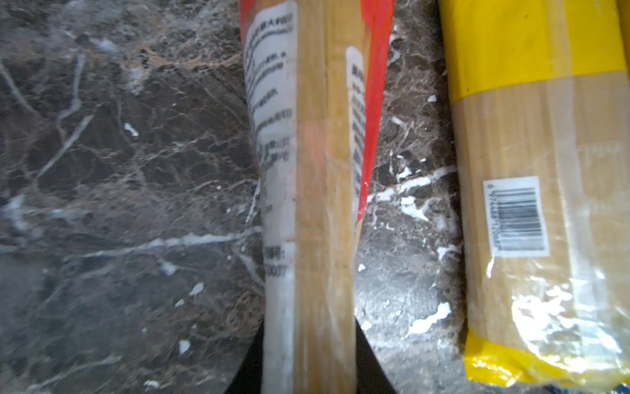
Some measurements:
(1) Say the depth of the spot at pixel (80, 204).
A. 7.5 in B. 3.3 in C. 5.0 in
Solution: C
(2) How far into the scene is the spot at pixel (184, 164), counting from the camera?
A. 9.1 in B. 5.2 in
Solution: B
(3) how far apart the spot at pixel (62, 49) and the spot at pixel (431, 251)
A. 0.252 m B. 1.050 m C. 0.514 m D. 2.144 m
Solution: A
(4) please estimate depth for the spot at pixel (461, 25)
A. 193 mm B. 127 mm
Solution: B
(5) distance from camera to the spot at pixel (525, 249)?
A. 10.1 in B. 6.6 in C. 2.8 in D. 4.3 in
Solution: D
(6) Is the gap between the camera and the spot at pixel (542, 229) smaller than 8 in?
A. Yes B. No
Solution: A
